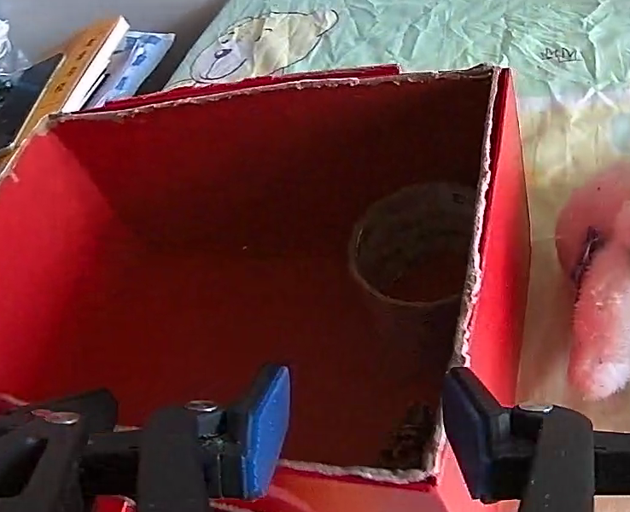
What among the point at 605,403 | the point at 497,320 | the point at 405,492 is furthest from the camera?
the point at 605,403

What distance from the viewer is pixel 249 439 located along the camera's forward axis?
9.7 cm

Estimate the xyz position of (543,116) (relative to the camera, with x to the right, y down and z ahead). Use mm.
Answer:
(160, -98, 421)

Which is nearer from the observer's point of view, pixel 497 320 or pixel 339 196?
pixel 497 320

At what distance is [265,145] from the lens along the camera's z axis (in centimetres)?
34.7

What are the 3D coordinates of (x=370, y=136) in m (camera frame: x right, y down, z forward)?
(0.028, -0.061, 0.320)

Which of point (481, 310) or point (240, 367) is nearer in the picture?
point (481, 310)

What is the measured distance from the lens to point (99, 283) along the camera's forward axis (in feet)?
1.434

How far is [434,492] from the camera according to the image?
16.4 centimetres

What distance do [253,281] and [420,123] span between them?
0.163 meters

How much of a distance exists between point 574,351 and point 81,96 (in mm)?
585

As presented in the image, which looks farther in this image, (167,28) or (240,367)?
(167,28)

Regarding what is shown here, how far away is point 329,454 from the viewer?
31.6 cm

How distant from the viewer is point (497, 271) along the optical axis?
234 millimetres

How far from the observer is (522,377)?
1.009 ft

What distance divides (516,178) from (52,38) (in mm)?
857

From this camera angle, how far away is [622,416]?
27.4cm

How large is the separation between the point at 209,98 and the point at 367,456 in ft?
0.665

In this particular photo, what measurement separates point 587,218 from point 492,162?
79 mm

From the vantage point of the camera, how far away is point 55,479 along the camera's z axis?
7.2 cm

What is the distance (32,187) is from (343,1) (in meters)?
0.398

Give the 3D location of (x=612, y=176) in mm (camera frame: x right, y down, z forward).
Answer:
(139, -37, 273)

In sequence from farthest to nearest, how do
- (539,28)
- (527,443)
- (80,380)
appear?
(539,28) > (80,380) > (527,443)
